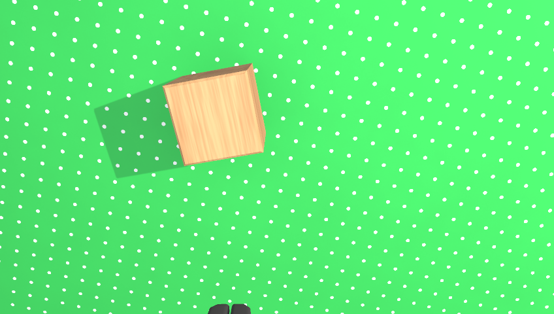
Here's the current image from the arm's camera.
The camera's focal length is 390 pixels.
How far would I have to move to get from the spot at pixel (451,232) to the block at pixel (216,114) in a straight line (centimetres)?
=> 18.8 cm
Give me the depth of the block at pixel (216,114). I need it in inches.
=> 8.1 in
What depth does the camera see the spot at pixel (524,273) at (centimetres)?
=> 28.8 cm
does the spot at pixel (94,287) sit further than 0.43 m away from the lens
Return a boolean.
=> false
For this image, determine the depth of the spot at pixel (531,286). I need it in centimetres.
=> 29.1 cm
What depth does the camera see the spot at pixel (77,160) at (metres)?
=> 0.262 m
